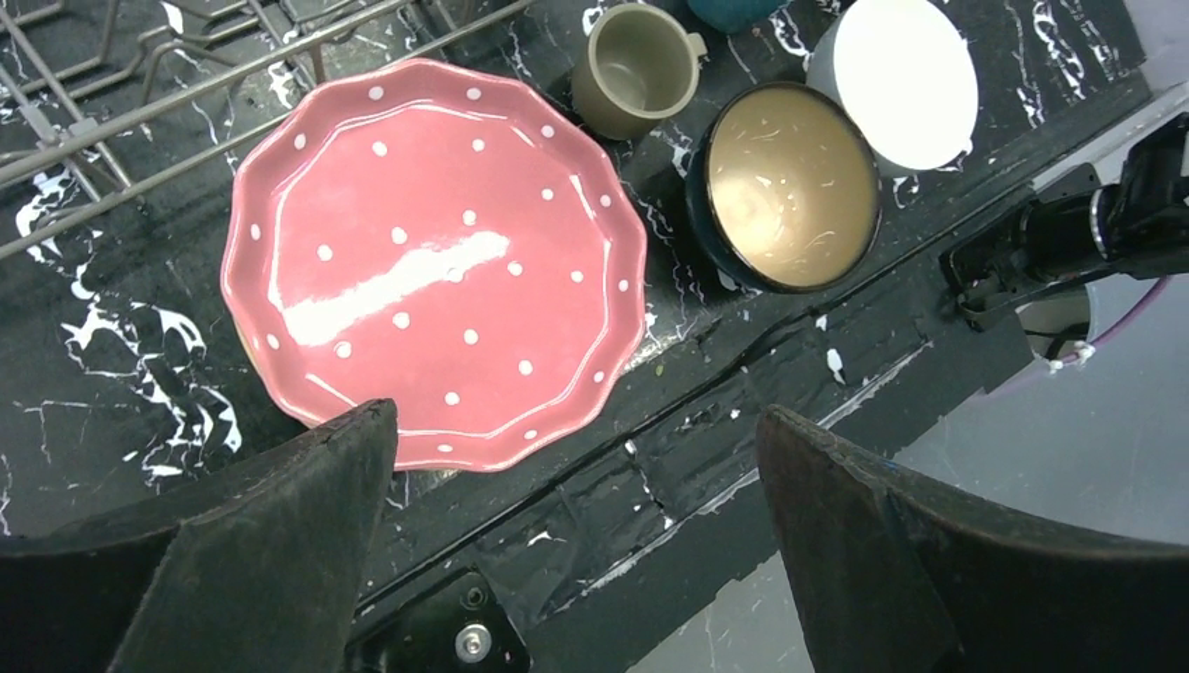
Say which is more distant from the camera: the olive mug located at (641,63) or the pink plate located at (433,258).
the olive mug
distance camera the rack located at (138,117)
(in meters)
roughly 0.261 m
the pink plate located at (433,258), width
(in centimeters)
roughly 19.3 cm
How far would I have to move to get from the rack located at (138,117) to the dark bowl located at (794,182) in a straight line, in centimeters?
roughly 35.4 cm
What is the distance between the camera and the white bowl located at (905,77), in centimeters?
roughly 38.3 cm
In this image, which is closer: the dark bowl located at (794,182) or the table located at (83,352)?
the table
